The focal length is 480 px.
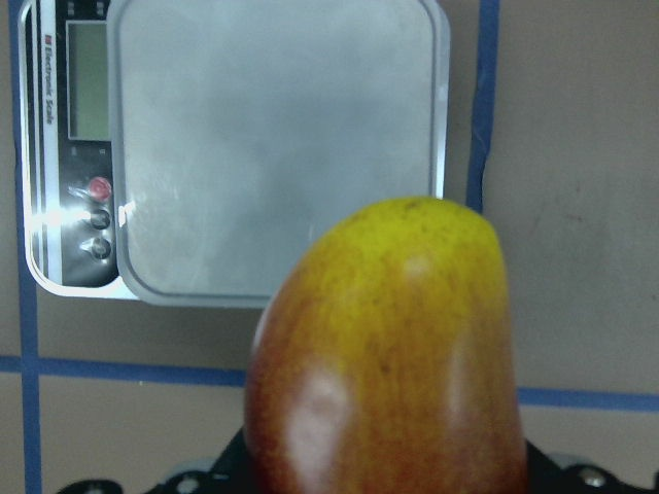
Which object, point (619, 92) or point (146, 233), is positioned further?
point (619, 92)

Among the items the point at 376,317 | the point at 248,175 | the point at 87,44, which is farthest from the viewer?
the point at 87,44

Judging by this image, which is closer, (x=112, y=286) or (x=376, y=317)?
(x=376, y=317)

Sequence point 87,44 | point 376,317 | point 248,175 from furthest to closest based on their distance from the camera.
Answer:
point 87,44, point 248,175, point 376,317

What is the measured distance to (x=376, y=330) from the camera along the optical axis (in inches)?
4.62

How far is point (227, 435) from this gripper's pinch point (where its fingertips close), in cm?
13.1

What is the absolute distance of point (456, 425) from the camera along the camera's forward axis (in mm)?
113

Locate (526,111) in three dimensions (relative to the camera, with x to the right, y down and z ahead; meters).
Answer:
(0.100, -0.071, 0.246)

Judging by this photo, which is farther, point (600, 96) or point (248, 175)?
point (600, 96)

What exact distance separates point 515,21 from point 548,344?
169 mm

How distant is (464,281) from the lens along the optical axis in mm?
129

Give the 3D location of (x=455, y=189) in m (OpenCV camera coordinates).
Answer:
(0.065, -0.031, 0.253)

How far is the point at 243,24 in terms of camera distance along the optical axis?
0.198 metres

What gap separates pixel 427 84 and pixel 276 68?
6.7 centimetres

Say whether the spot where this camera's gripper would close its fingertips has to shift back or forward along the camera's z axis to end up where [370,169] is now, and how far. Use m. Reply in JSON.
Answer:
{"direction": "forward", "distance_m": 0.045}

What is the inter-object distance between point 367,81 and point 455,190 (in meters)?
0.081

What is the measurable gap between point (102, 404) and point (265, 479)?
19.7 cm

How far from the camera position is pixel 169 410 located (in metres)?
0.261

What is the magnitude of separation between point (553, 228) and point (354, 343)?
0.174 meters

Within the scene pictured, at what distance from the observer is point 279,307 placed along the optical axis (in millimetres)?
134

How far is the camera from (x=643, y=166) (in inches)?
9.61

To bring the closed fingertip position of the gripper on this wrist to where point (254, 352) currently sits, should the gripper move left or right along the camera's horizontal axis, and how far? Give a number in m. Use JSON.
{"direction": "left", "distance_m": 0.034}

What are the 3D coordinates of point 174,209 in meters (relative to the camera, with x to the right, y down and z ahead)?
(-0.068, -0.017, 0.207)

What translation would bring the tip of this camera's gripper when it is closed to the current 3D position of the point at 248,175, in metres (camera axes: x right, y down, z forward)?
(-0.048, -0.088, 0.041)

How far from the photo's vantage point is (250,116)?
0.200 m

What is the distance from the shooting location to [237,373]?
0.258 meters
